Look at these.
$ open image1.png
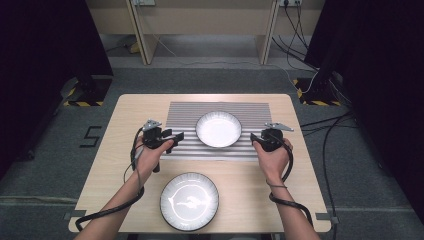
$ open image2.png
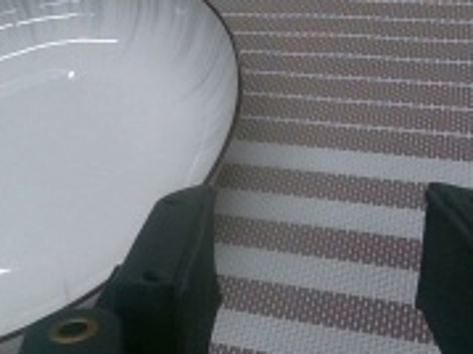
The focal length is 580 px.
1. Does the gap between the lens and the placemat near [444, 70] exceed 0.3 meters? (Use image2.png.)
Nope.
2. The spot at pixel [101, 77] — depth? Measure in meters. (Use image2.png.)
0.258 meters.
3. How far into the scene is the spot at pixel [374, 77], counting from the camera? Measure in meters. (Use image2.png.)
0.233 meters.
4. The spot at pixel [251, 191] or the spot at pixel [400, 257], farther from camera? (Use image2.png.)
The spot at pixel [251, 191].
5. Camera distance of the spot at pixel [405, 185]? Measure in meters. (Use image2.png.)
0.197 meters.
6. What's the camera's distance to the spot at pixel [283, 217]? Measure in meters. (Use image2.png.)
0.199 meters.
